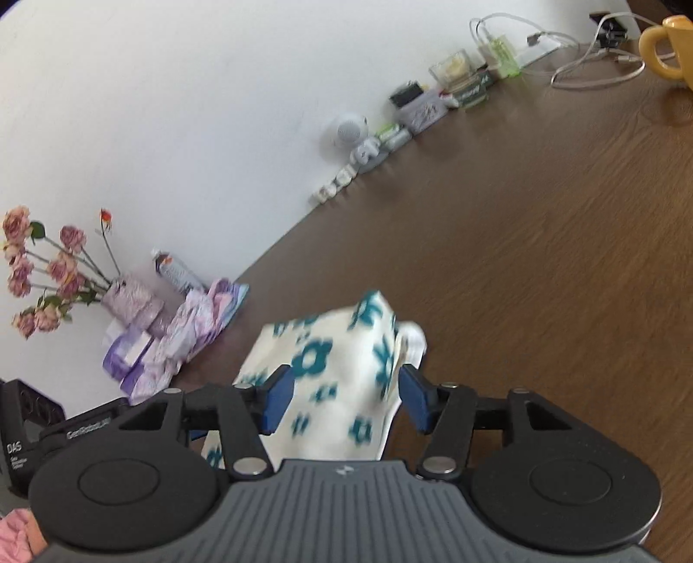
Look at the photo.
(1) Tell me by how much the spot at [166, 222] is farther from the camera than the spot at [506, 47]. Answer in inches. A rough figure will do. Answer in a sentence.
Solution: In this image, the spot at [166, 222] is behind the spot at [506, 47] by roughly 9 in.
(2) the depth at the spot at [226, 290], in inches? A rough figure will do. Answer in a sentence.
Solution: As far as I can tell, the spot at [226, 290] is 27 in from the camera.
(3) Who is nearer to the camera, the spot at [357, 136] or the spot at [176, 231]? Answer in a sentence.
Solution: Comparing the spot at [357, 136] and the spot at [176, 231], the smaller distance from the camera belongs to the spot at [357, 136].
(4) distance from camera to the spot at [321, 58], in inches? A rough figure will do. Answer in a sentence.
Solution: In this image, the depth of the spot at [321, 58] is roughly 23 in.
